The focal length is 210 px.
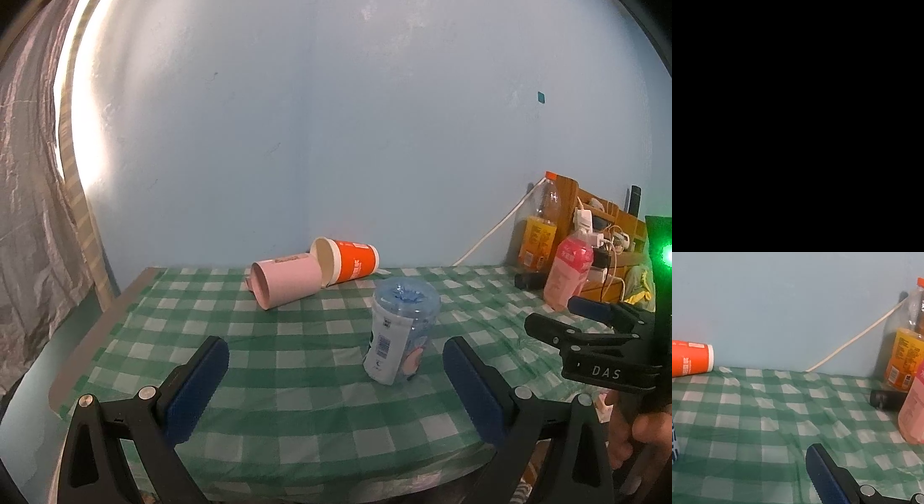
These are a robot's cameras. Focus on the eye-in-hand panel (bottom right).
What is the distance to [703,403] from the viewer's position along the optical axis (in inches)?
13.47

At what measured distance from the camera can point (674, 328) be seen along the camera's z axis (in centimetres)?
41.0

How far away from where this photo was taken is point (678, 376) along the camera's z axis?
0.40 meters

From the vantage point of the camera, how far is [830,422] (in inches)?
14.25

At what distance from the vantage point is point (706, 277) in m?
0.37

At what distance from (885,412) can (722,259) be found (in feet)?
1.47

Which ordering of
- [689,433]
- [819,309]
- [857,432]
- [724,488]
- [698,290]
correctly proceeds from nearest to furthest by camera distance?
1. [724,488]
2. [689,433]
3. [857,432]
4. [698,290]
5. [819,309]

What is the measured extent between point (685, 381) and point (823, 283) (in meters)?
0.35

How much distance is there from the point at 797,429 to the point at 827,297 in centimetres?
28.0

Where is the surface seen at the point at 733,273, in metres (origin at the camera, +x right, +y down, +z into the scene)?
(-0.117, -0.215, 0.381)

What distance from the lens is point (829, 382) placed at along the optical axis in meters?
0.48

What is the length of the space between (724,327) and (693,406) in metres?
0.19

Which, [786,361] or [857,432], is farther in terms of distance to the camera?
[786,361]

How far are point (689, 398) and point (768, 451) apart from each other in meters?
0.18

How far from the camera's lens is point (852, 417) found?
0.39 m

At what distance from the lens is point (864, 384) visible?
0.51m

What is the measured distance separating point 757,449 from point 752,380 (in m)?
0.19

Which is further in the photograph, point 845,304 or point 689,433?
point 845,304

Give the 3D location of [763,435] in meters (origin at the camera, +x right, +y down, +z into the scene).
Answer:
(-0.050, 0.086, 0.306)

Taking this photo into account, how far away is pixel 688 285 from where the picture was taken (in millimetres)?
373

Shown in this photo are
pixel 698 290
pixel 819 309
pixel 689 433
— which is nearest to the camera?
pixel 689 433

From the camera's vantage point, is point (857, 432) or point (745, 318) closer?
point (857, 432)

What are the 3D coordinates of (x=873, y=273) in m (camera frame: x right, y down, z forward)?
(0.185, -0.228, 0.421)
